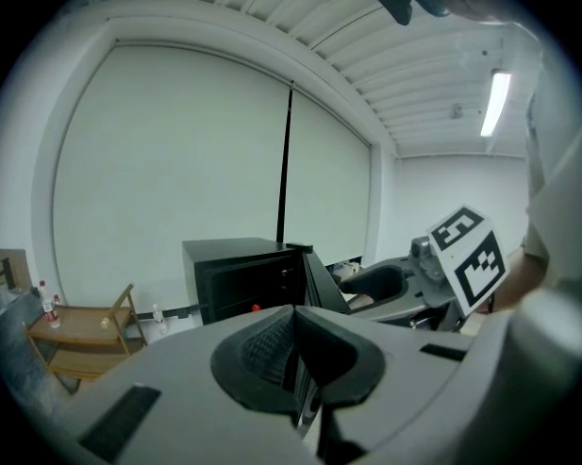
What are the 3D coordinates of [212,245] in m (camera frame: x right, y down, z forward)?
(-0.284, 0.047, 0.479)

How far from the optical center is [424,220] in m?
2.364

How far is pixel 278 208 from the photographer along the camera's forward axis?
1.249 meters

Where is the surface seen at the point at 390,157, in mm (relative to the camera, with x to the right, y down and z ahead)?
(2115, -1604, 2462)

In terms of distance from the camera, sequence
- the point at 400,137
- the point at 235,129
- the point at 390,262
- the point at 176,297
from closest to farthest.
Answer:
1. the point at 390,262
2. the point at 176,297
3. the point at 235,129
4. the point at 400,137

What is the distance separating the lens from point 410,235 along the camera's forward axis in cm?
258.0

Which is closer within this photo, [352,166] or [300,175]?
[300,175]

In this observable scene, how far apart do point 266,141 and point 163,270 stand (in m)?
1.252

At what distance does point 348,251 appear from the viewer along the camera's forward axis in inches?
79.55

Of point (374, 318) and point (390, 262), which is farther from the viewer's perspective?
point (390, 262)

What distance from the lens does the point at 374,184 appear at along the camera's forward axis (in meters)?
2.229

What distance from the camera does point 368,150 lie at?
219.4 cm

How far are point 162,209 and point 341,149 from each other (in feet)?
6.637

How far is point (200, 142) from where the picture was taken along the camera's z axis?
2.595 ft

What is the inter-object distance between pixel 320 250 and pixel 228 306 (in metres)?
1.312

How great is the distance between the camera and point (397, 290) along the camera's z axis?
163mm

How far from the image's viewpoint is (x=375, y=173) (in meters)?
2.187

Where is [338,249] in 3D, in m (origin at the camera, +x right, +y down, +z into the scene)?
(0.633, 0.227, 1.844)

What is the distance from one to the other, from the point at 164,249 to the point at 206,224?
322mm

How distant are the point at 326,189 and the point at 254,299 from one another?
142.7 centimetres

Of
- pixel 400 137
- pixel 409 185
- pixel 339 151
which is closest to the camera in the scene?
pixel 339 151

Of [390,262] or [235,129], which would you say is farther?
[235,129]

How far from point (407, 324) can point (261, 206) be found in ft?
3.750
